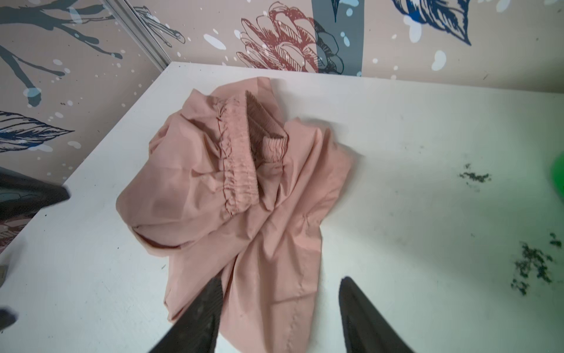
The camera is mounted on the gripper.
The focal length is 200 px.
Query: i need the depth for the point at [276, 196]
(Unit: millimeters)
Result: Estimated at 270 mm.
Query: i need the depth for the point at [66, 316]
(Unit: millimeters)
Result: Estimated at 316 mm.
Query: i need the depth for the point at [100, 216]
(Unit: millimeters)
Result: Estimated at 399 mm.
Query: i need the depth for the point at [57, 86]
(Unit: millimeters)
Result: Estimated at 496 mm.
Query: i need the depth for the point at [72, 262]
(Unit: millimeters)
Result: Estimated at 366 mm.
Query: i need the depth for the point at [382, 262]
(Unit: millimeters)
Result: Estimated at 223 mm.
